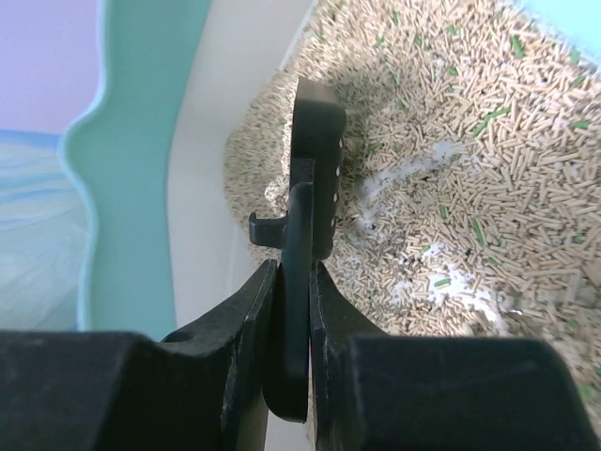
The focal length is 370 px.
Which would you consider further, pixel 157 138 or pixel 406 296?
pixel 157 138

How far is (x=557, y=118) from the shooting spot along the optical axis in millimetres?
149

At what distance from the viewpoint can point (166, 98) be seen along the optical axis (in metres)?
0.324

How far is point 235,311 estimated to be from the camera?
0.303 feet

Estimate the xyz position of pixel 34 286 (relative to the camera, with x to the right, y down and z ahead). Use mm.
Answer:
(-208, 47, 278)

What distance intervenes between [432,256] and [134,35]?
0.256 meters

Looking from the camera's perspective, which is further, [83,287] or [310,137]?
[83,287]

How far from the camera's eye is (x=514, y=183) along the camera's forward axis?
6.38 inches

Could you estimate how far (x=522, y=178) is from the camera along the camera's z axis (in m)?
0.159

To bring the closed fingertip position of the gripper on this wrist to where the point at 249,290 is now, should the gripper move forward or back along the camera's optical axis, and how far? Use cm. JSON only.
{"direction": "back", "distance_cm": 4.0}

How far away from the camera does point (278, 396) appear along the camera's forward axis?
0.329ft

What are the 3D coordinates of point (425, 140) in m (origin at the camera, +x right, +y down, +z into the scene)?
(0.065, -0.046, 0.204)

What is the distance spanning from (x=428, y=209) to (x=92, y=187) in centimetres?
25.3

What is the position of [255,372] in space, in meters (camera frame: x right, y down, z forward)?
(-0.012, 0.033, 0.082)

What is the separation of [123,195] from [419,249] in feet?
0.788

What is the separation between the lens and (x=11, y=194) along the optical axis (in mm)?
284

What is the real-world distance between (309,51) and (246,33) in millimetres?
55

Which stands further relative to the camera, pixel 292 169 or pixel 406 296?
pixel 406 296

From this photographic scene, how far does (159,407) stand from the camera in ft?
0.130

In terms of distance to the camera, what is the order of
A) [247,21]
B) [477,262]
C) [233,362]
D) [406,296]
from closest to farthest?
[233,362] < [477,262] < [406,296] < [247,21]

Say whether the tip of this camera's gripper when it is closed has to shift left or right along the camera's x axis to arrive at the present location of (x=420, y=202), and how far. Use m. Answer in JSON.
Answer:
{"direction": "right", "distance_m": 0.067}

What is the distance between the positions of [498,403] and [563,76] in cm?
16.4

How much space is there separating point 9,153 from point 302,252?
0.998 feet

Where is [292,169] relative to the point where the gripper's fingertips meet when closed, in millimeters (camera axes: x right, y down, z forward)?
(-2, -45, 34)

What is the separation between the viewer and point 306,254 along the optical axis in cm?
13.7

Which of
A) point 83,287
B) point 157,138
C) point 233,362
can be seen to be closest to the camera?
point 233,362

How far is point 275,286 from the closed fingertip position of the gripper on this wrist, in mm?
28
